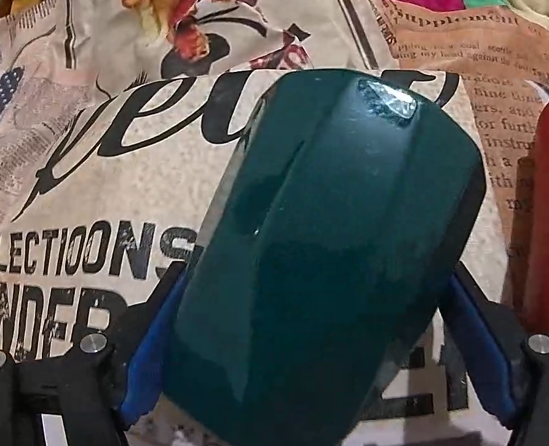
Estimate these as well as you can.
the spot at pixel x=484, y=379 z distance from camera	7.2cm
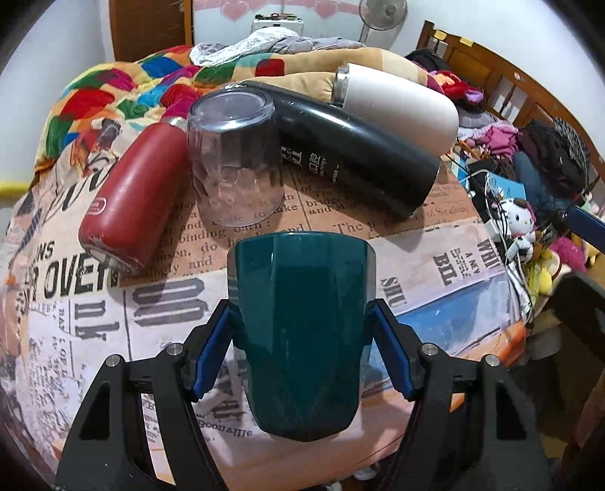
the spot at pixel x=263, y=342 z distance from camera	8.8cm
